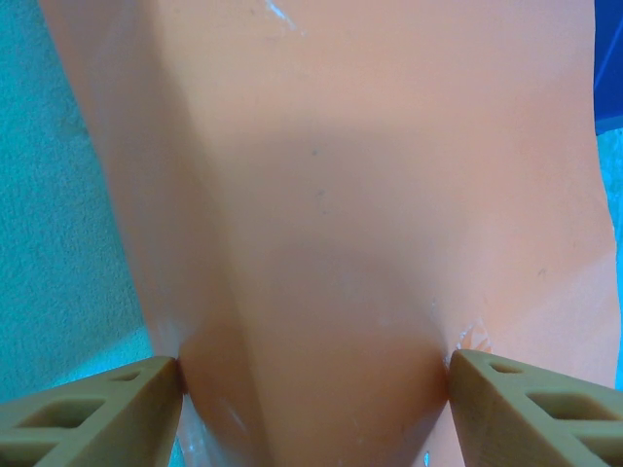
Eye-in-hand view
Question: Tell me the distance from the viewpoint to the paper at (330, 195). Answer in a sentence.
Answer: The depth is 3.1 inches.

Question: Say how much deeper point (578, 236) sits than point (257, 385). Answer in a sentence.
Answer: Depth difference is 2.5 inches.

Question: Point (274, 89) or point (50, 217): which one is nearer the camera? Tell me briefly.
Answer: Should be point (274, 89).

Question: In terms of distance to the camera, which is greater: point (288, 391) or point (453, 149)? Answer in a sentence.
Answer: I'd go with point (453, 149).

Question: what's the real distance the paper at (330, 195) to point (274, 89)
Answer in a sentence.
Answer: They're about 0.9 inches apart.

